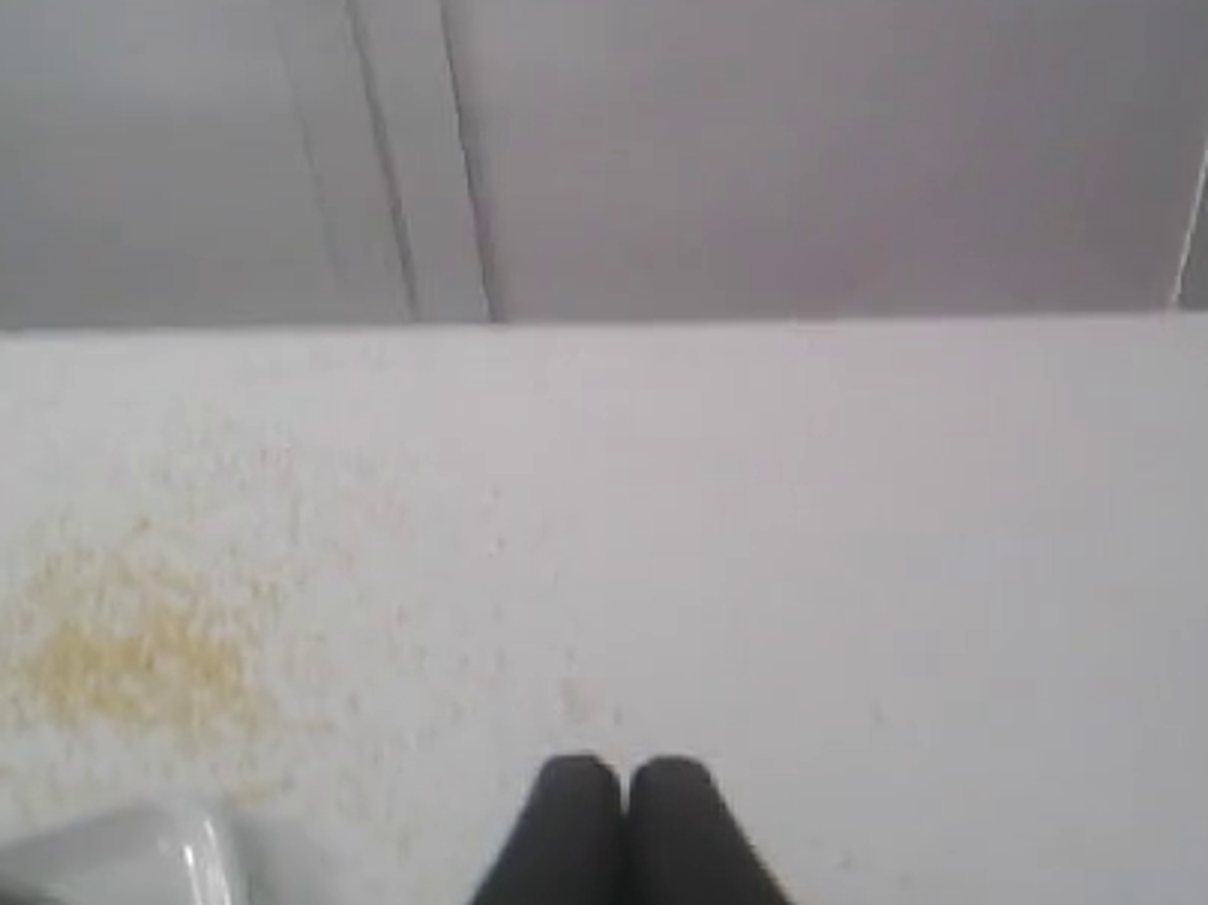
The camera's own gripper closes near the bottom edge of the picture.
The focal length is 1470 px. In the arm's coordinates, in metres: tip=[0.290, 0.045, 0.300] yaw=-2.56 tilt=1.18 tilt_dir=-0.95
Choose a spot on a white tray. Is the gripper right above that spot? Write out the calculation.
White tray: pixel (148, 870)
Spot straight below the gripper: below the image
Gap right in the image ≈ -0.156 m
Gap up in the image ≈ 0.189 m
Image right, in the arm's axes = (cos(yaw), sin(yaw)) = (cos(-2.56), sin(-2.56)) = (-0.836, -0.549)
Image up, in the arm's axes = (-sin(yaw), cos(yaw)) = (0.549, -0.836)
Move = gap right × image right + gap up × image up = -0.156 × (-0.836, -0.549) + 0.189 × (0.549, -0.836) = (0.234, -0.072) m
Goal = tip + move = (0.290, 0.045) + (0.234, -0.072) = (0.524, -0.027) m
Length of the move = √(0.234² + (-0.072)²) = 0.245 m
Lined up (within 0.02 m)? 0.245 ≥ 0.02, so no
